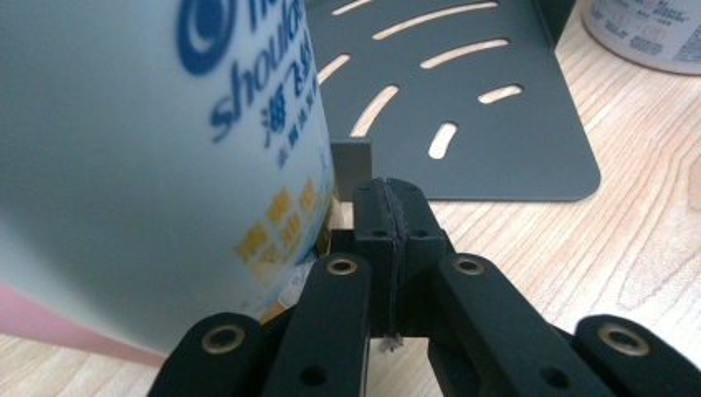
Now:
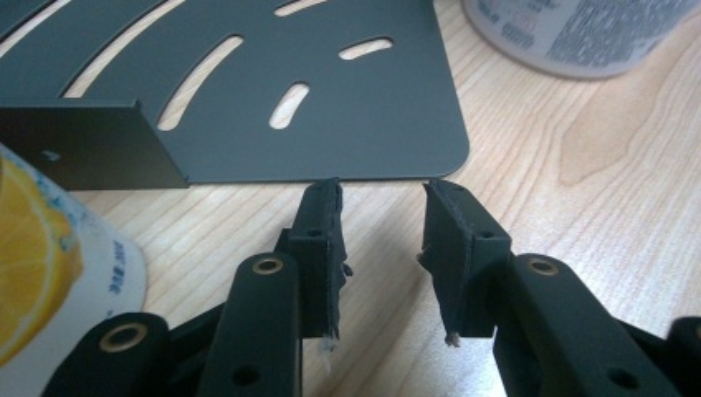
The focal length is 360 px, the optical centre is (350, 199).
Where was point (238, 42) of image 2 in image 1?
[395, 90]
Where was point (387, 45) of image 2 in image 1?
[517, 90]
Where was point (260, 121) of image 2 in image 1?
[421, 152]
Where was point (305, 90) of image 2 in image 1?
[453, 127]
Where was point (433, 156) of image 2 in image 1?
[568, 182]
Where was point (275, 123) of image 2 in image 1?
[433, 154]
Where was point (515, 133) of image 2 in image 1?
[641, 164]
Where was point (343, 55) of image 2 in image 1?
[481, 99]
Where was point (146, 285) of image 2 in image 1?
hidden
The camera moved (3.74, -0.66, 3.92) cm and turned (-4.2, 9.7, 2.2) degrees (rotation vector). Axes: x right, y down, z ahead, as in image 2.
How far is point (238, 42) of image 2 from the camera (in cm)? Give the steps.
Same point in image 1: (395, 90)
Lens distortion: small
Without the rotation = (395, 90) rotated by (4.2, -9.7, -2.2) degrees = (329, 61)
Disparity in x = 329 - 238 = 91 px
Pixels from centre = 329 - 350 = -21 px
Depth = (focal length * move right - pixels from centre * move ahead) / disparity = (360 * 3.74 - (-21) * 3.92) / 91 = (1346.4 - (-82.32)) / 91 = 1428.72 / 91 = 15.7 cm
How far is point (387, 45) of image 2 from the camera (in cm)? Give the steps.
Same point in image 1: (517, 90)
Lens distortion: small
Without the rotation = (517, 90) rotated by (4.2, -9.7, -2.2) degrees = (446, 63)
Disparity in x = 446 - 387 = 59 px
Pixels from centre = 446 - 350 = 96 px
Depth = (focal length * move right - pixels from centre * move ahead) / disparity = (360 * 3.74 - 96 * 3.92) / 59 = (1346.4 - 376.32) / 59 = 970.08 / 59 = 16.4 cm
